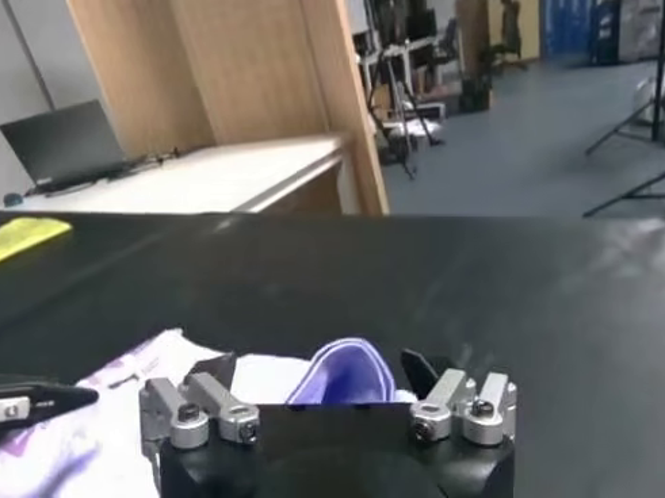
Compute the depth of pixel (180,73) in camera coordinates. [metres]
That's 2.14m.
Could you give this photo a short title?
Robot gripper over a black table
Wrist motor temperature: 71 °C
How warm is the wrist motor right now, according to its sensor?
The wrist motor is at 71 °C.
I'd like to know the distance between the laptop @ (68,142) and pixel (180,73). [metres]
Around 0.80m.
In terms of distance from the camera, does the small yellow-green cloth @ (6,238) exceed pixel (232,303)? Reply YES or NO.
YES
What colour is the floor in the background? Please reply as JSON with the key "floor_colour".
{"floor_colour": "blue-grey"}
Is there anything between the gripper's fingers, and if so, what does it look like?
White and purple fabric-like material
